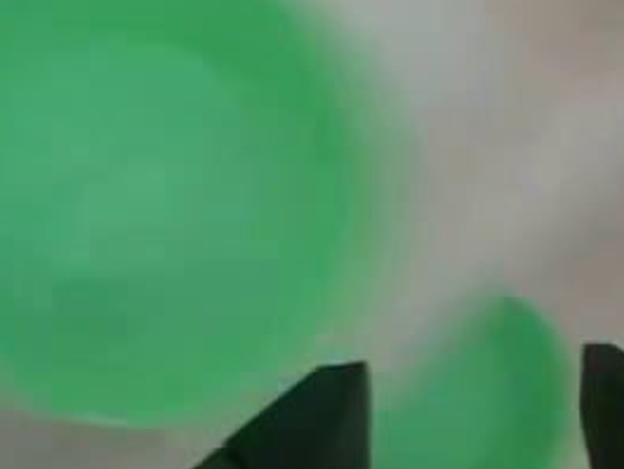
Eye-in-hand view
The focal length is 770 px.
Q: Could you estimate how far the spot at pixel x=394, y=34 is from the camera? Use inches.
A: The camera is 16.6 inches from the spot at pixel x=394, y=34.
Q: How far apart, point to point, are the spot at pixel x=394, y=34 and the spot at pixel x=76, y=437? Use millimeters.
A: Looks like 260 millimeters.
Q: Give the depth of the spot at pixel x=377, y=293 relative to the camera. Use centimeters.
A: Looks like 39.6 centimeters.
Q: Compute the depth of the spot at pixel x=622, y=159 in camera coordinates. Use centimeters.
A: The depth is 45.1 centimeters.
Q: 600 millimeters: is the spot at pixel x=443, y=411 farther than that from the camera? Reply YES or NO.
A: NO
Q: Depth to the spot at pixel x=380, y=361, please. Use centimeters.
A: Around 39.0 centimeters.
